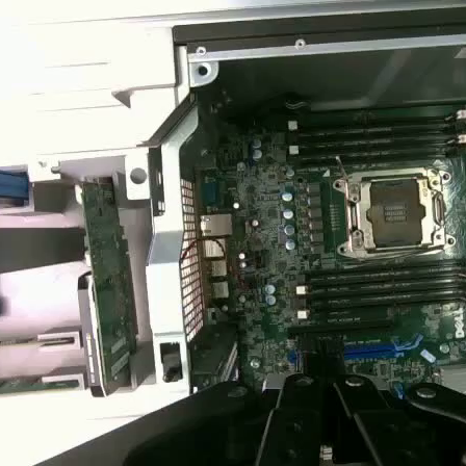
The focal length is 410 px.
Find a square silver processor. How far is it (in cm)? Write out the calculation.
Position in the image: (394, 205)
Opposite edges: (346, 216), (444, 209)
Apparent size = √((444 − 346)² + (216 − 209)²) = 98 px
True size ≈ 8.4 cm
Distance from the camera = focal length × true size ÷ apparent size = 410 × 8.4 ÷ 98 = 35.1 cm
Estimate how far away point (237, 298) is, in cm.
35.1
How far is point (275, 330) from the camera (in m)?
0.353
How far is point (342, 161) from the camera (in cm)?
35.3
